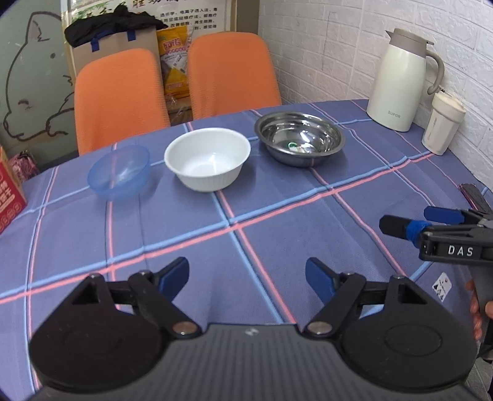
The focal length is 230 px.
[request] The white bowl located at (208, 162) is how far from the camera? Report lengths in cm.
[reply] 33 cm
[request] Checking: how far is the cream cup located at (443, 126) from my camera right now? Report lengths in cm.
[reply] 36 cm
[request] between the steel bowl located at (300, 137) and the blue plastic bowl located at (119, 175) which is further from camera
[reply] the steel bowl
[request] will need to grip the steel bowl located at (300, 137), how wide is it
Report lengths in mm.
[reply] 132 mm
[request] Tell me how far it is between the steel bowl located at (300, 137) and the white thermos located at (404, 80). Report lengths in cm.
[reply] 32 cm
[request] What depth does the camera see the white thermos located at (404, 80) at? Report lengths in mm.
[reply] 382 mm
